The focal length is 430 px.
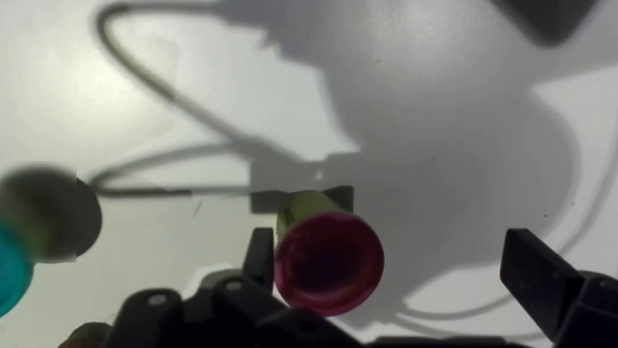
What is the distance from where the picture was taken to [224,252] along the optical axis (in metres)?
0.24

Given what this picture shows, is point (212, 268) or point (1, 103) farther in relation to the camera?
point (212, 268)

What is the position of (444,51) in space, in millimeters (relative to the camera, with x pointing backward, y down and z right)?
(-230, -65, 72)

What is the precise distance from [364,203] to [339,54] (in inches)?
3.32

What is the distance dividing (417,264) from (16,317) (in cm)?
23.0

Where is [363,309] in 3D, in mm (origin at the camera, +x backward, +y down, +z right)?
(-269, 85, 34)

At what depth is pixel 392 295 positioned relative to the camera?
0.27 meters

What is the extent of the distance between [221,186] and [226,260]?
0.145ft

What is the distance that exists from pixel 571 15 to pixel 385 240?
16.1 centimetres

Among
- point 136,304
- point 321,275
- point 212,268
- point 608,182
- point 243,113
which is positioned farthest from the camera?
point 608,182

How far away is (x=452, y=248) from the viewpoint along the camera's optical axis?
0.878ft

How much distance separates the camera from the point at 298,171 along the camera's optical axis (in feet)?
0.77

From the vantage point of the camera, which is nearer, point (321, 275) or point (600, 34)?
point (321, 275)

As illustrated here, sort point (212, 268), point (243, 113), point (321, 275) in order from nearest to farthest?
point (321, 275) < point (243, 113) < point (212, 268)

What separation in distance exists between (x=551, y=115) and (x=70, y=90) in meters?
0.26

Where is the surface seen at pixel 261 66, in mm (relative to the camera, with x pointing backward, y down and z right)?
(-217, -54, -24)

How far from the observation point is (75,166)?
0.704ft

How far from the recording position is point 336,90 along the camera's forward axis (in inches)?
8.91

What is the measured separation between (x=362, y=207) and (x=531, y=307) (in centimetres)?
12.0

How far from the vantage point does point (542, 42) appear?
0.781 feet

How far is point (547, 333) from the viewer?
13.2 cm

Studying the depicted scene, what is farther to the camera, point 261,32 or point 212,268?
point 212,268

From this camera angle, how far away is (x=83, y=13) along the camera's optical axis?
7.74 inches
